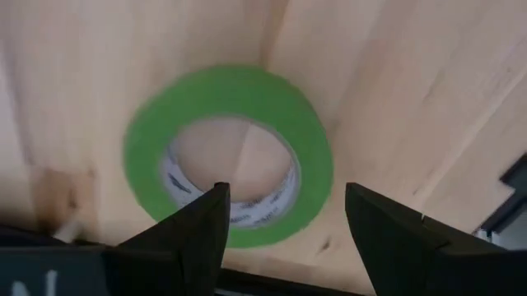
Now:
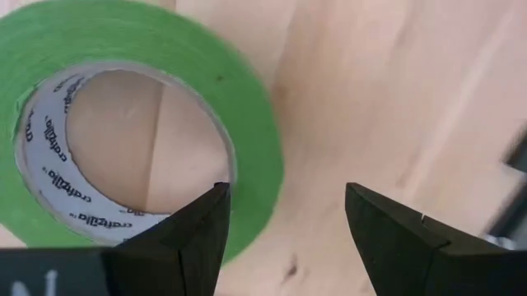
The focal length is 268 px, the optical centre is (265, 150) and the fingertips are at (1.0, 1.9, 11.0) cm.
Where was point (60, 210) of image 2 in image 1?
[175, 200]
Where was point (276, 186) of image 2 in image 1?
[327, 186]
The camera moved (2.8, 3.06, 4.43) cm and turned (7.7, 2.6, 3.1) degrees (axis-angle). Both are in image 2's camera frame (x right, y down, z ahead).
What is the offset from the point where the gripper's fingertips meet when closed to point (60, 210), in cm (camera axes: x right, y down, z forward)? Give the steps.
Same point in image 1: (175, 200)
Lens distortion: small
With the camera's turn undone = (175, 200) rotated by (-7.7, -2.6, -3.1) degrees = (162, 245)
Disparity in x = 162 − 60 = 102 px
Pixels from centre = 162 − 265 = -103 px
Depth = (focal length × move right − pixels from centre × move ahead) / disparity = (268 × 2.8 − (-103) × 4.43) / 102 = (750.4 − (-456.29)) / 102 = 1206.69 / 102 = 11.8 cm
Right of the camera ≈ -9.2 cm
Down from the camera ≈ 2.7 cm
Offset = (right, down, depth) − fingertips = (-9.2, 2.7, 11.8) − (1.0, 1.9, 11.0) = (-10.2, 0.8, 0.8) cm
Between the fingers? no
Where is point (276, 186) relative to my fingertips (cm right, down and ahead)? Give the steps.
Same point in image 1: (327, 186)
Lens distortion: small
With the camera's turn undone = (327, 186) rotated by (-7.7, -2.6, -3.1) degrees = (319, 220)
Disparity in x = 319 − 276 = 43 px
Pixels from centre = 319 − 265 = 54 px
Depth = (focal length × move right − pixels from centre × move ahead) / disparity = (268 × 2.8 − 54 × 4.43) / 43 = (750.4 − 239.22) / 43 = 511.18 / 43 = 11.9 cm
Right of the camera = (x − centre x) × depth / focal length = (276 − 265) × 11.9 / 268 = 0.5 cm
Down from the camera = (y − centre y) × depth / focal length = (186 − 150) × 11.9 / 268 = 1.6 cm
Offset = (right, down, depth) − fingertips = (0.5, 1.6, 11.9) − (1.0, 1.9, 11.0) = (-0.5, -0.3, 0.9) cm
Between the fingers? maybe
